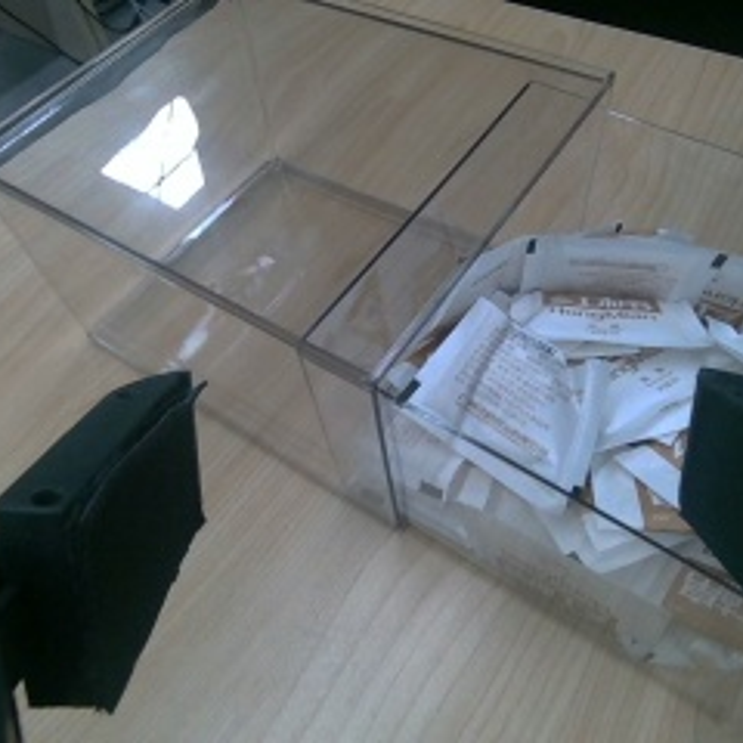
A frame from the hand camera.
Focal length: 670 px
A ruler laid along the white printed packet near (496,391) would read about 6 cm.
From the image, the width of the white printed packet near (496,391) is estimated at 4 cm.
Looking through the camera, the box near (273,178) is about 39 cm away.
